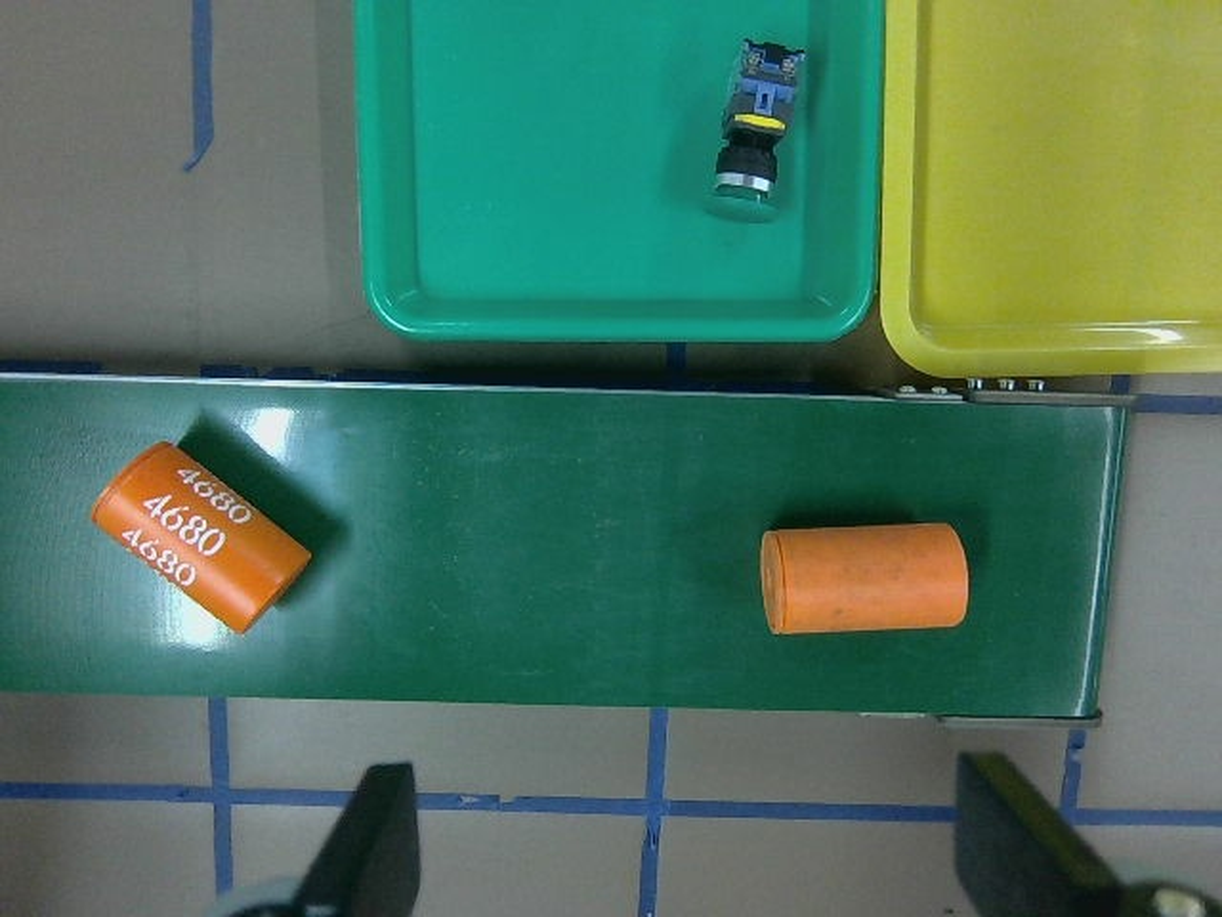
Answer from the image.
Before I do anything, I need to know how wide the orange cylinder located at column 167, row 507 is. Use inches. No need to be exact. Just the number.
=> 2
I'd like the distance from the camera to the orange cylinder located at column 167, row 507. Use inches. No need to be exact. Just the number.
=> 15
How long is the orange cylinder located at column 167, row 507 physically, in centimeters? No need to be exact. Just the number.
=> 9
